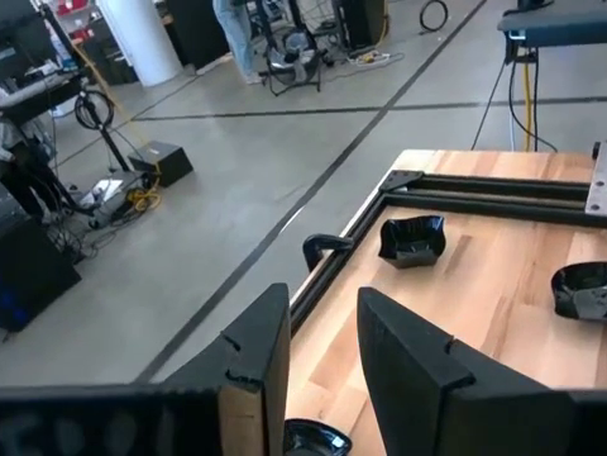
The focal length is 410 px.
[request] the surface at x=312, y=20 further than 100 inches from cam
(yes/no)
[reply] Yes.
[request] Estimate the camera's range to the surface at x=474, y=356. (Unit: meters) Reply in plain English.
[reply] Seen from the camera, the surface at x=474, y=356 lies at a depth of 0.070 meters.
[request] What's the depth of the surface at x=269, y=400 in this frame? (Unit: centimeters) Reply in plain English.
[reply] Measured from the camera, the surface at x=269, y=400 is 6.9 centimeters away.
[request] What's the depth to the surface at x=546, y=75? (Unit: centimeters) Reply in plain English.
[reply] In this image, the depth of the surface at x=546, y=75 is roughly 281.6 centimeters.
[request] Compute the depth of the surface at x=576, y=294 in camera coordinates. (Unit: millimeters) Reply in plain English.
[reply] From the viewpoint of this photo, the surface at x=576, y=294 is 444 millimeters away.
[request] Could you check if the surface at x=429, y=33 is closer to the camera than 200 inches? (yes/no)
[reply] Yes.
